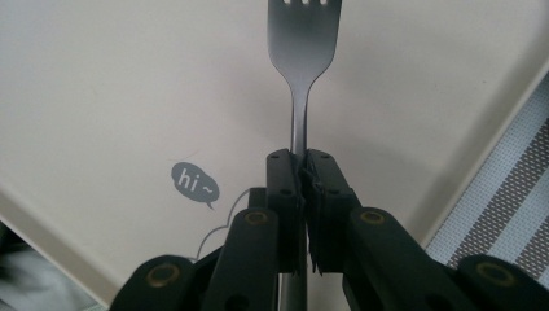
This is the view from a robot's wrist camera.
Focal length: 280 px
The width across the small grey speech bubble at pixel 194,183 works out to 0.7 inches.
